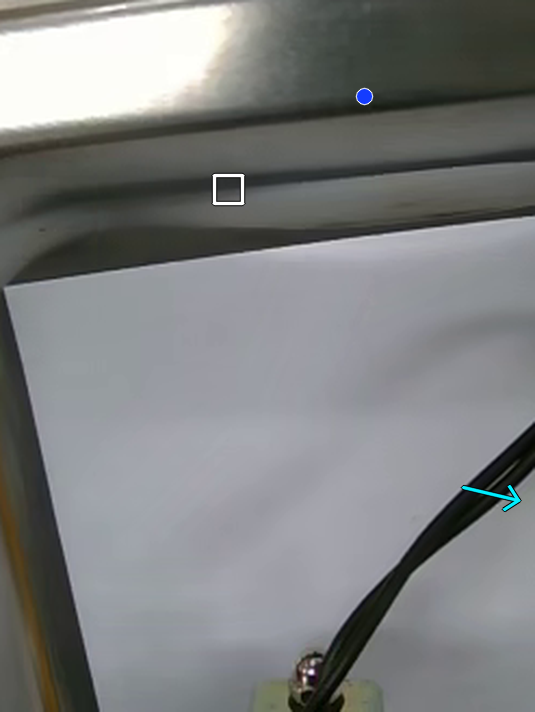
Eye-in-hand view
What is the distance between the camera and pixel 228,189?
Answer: Roughly 94 millimetres.
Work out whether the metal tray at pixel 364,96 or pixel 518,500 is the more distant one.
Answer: Probably pixel 518,500.
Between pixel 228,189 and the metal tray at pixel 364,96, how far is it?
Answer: Around 24 millimetres, point to point.
